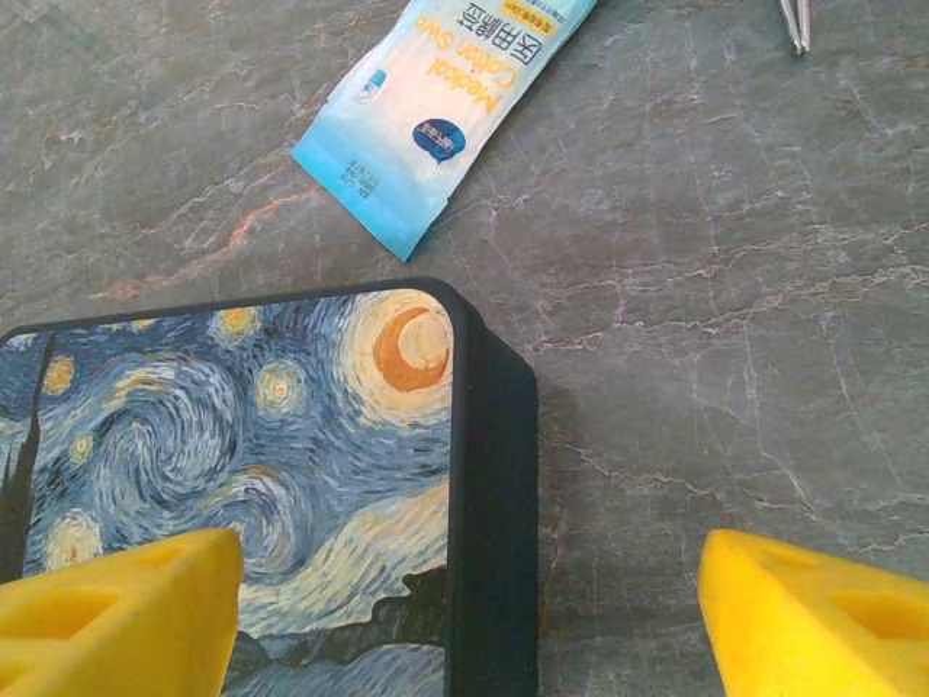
<question>how much distance between gripper fingers and the light-blue packet
(Unit: mm) Roughly is fine. Number only.</question>
<answer>191</answer>
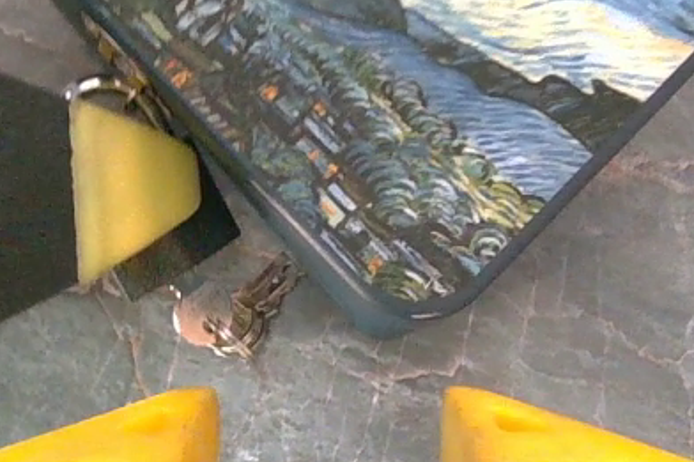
<question>how much distance between gripper fingers and the padlock
(Unit: mm) Roughly is fine. Number only.</question>
<answer>82</answer>
